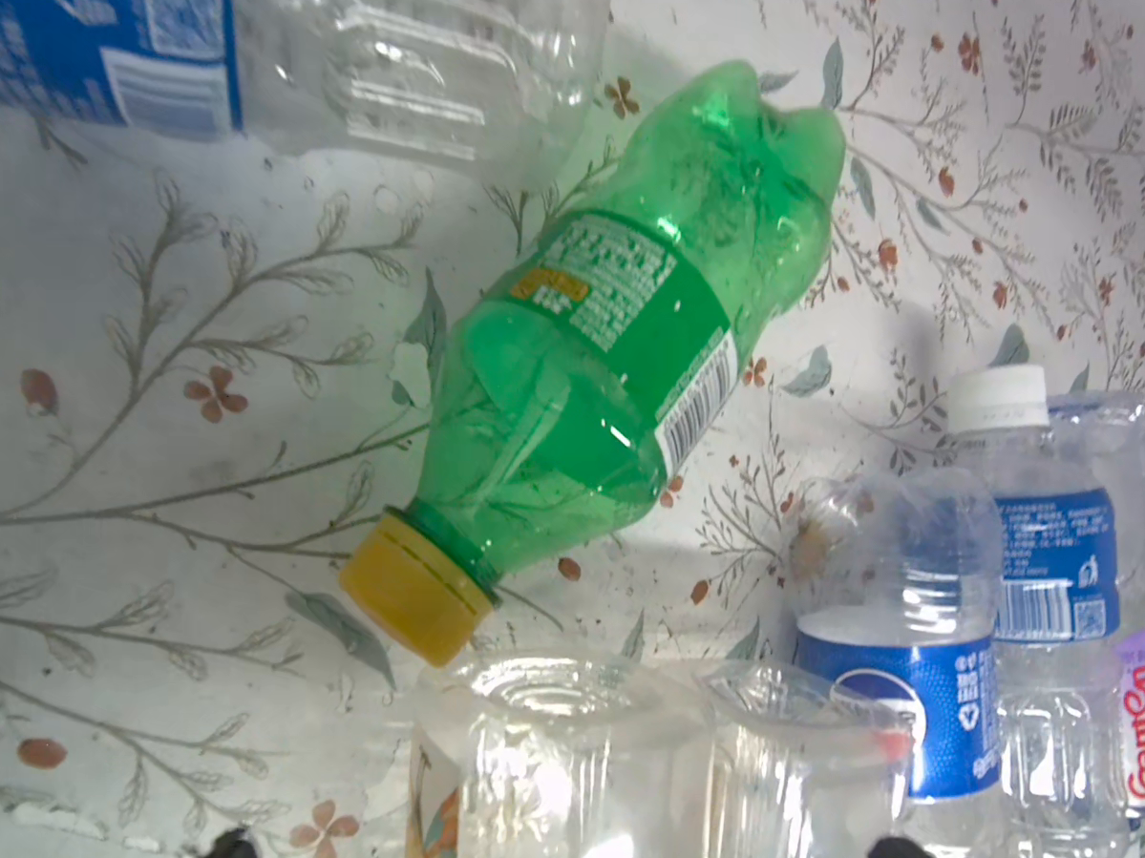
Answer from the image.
### If the image were mirrored left to right before planning, on which side, right or left, would the blue-labelled bottle at pixel 897,544 appear?
A: right
B: left
B

### If you cut the photo vertically between the blue-labelled bottle at pixel 897,544 and the green bottle at pixel 598,357, would the green bottle at pixel 598,357 be on the right-hand piece?
A: no
B: yes
A

### Reading the picture as a north-up map, is the green bottle at pixel 598,357 further south than the blue-labelled bottle at pixel 897,544?
A: no
B: yes
A

### If the screen darkens row by row starting at the top, which of the blue-labelled bottle at pixel 897,544 or the green label at pixel 610,282 goes dark first?
A: the blue-labelled bottle
B: the green label
B

